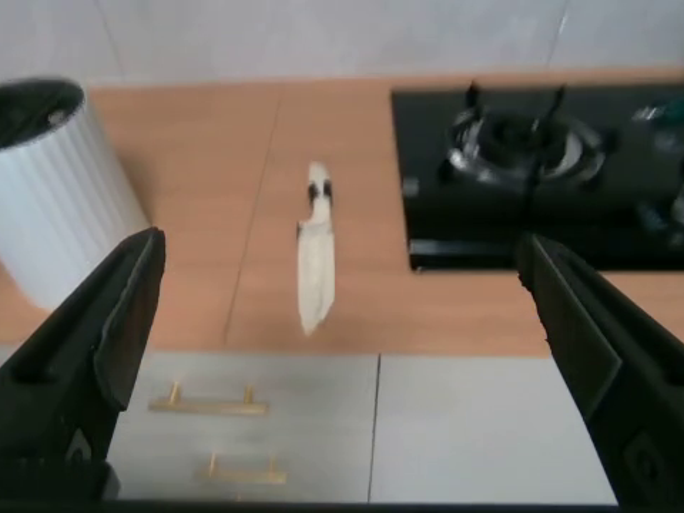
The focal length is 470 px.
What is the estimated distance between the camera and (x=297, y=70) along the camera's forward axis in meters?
0.800

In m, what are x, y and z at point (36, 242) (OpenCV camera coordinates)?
(-0.300, -0.013, 0.431)

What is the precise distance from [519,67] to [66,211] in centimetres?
72.8

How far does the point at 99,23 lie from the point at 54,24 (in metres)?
0.079

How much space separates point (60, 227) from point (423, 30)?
619 millimetres

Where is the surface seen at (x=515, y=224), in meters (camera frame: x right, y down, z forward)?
(0.196, -0.037, 0.540)

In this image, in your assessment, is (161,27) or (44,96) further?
(161,27)

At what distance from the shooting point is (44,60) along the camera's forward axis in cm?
79.0

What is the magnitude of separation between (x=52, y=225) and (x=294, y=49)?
0.511 metres

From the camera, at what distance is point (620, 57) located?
78.7 cm

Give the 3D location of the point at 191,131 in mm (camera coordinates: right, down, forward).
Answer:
(-215, -178, 644)

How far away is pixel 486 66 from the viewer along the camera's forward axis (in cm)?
79.5

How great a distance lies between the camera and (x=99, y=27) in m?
0.746

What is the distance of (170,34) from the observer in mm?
755

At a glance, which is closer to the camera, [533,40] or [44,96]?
[44,96]

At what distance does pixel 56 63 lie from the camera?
0.795m

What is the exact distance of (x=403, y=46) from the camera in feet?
2.532

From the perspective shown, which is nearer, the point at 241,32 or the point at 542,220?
the point at 542,220

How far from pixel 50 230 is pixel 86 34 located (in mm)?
506

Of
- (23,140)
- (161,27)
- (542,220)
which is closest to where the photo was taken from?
(23,140)

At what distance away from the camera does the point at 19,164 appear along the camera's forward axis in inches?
15.04

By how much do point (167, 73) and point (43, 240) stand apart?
0.485 metres

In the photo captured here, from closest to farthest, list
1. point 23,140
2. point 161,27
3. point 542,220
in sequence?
1. point 23,140
2. point 542,220
3. point 161,27
